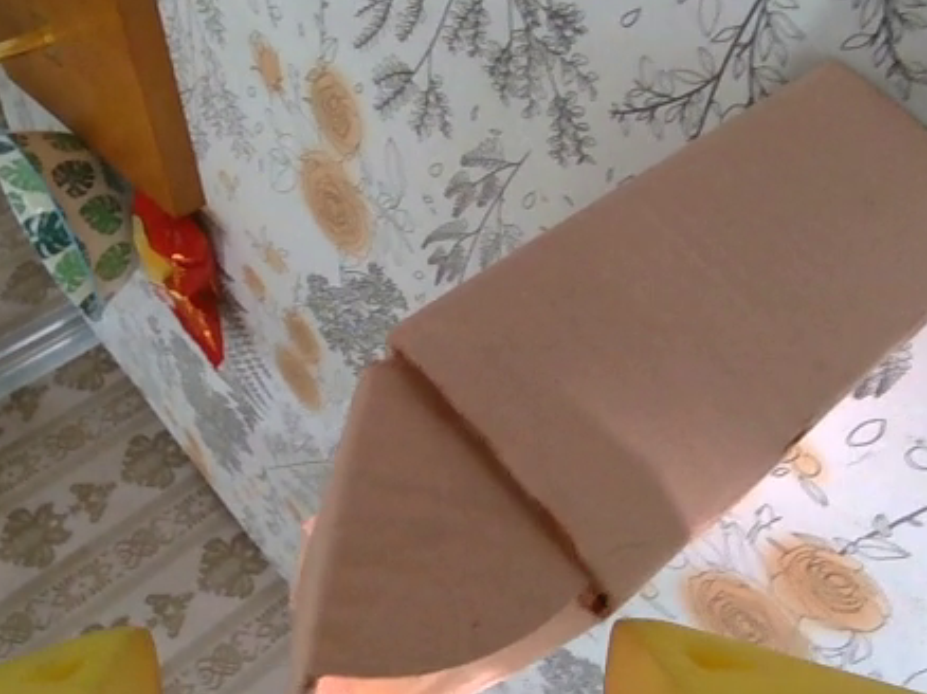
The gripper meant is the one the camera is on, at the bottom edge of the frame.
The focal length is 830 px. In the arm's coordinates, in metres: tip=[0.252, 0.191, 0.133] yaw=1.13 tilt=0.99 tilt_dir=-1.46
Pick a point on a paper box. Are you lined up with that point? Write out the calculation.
Paper box: at (475, 521)
Spot straight below the gripper: (420, 637)
Error right in the image ~ -0.005 m (as if seen from straight overhead; perspective puts the point's pixel right of the landing spot)
Error up in the image ~ 0.004 m
Image right, in the arm's axes = (cos(yaw), sin(yaw)) = (cos(1.13), sin(1.13)) = (0.427, 0.904)
Image up, in the arm's axes = (-sin(yaw), cos(yaw)) = (-0.904, 0.427)
Move = error right * image right + error up * image up = -0.005 * (0.427, 0.904) + 0.004 * (-0.904, 0.427) = (-0.006, -0.003) m
Goal = tip + move = (0.252, 0.191) + (-0.006, -0.003) = (0.246, 0.188) m
Distance to move = sqrt((-0.006)**2 + (-0.003)**2) = 0.007 m
Lined up (within 0.02 m)? 0.007 < 0.02, so yes
